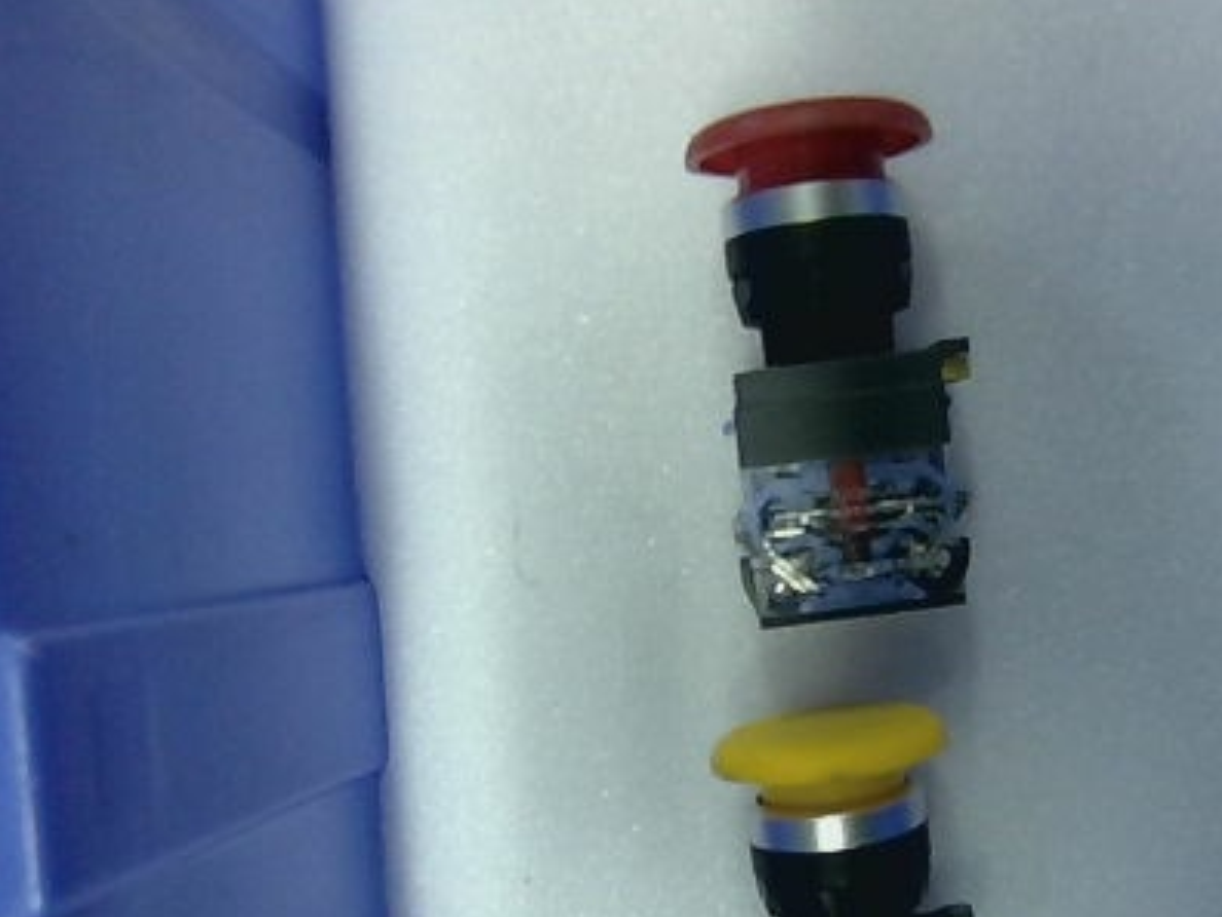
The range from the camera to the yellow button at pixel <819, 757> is 22.5cm.
